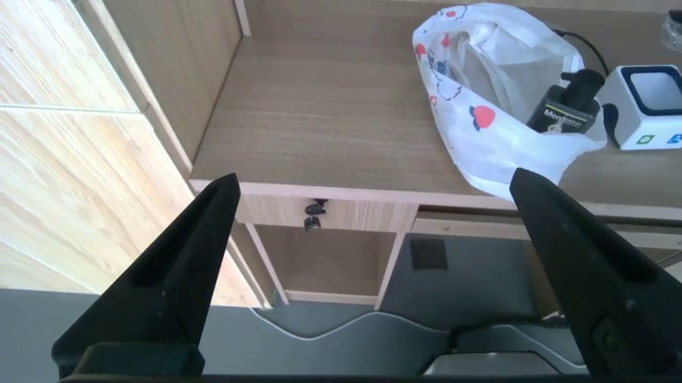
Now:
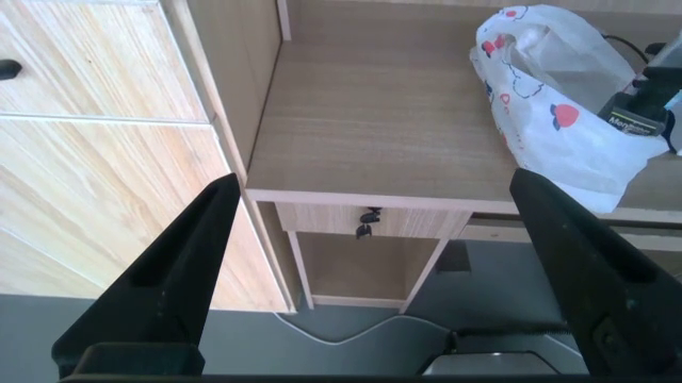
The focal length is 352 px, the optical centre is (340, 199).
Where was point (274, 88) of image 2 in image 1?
[228, 82]
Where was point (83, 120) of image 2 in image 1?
[17, 109]
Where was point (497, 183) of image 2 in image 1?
[438, 176]
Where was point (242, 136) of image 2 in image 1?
[187, 128]
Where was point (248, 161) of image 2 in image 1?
[195, 152]
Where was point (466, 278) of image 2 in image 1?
[442, 275]
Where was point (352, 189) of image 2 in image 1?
[293, 180]
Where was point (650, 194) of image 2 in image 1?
[590, 186]
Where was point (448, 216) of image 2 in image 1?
[395, 209]
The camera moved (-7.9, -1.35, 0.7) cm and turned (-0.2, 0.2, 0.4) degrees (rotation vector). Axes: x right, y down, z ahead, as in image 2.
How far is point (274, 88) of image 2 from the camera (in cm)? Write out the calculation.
Same point in image 1: (228, 82)
Lens distortion: small
Corrected for the turn = (228, 82) rotated by (0.2, -0.2, -0.4) degrees = (226, 81)
Disparity in x = 226 - 274 = -48 px
Pixels from centre = 226 - 340 = -114 px
Depth = (focal length · move right - pixels from centre · move ahead) / disparity = (352 · (-7.9) - (-114) · 0.7) / (-48) = (-2780.8 - (-79.8)) / (-48) = -2701 / (-48) = 56.3 cm
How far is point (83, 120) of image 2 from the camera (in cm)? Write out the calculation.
Same point in image 1: (17, 109)
Lens distortion: small
Corrected for the turn = (17, 109) rotated by (0.2, -0.2, -0.4) degrees = (14, 110)
Disparity in x = 14 - 83 = -69 px
Pixels from centre = 14 - 340 = -326 px
Depth = (focal length · move right - pixels from centre · move ahead) / disparity = (352 · (-7.9) - (-326) · 0.7) / (-69) = (-2780.8 - (-228.2)) / (-69) = -2552.6 / (-69) = 37.0 cm
